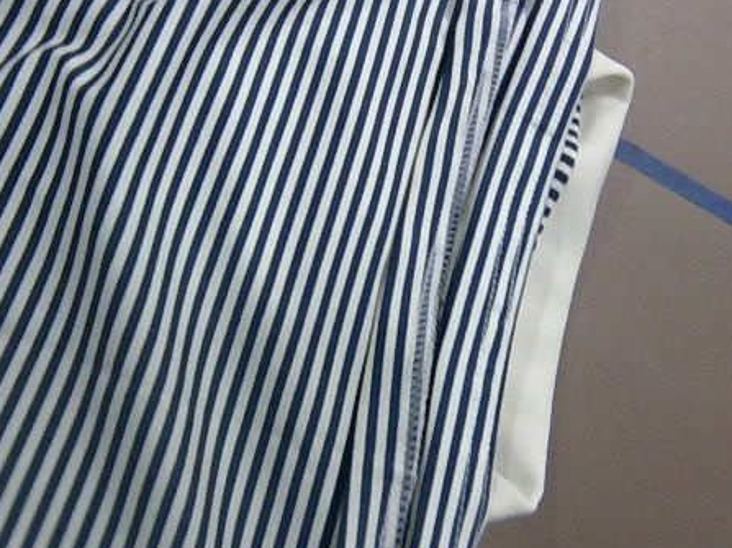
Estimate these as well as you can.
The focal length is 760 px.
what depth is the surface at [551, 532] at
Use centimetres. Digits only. 25.7
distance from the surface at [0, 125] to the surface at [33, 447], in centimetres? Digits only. 9.3
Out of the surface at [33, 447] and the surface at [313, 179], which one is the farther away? surface at [313, 179]
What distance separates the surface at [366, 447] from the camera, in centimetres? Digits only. 22.7
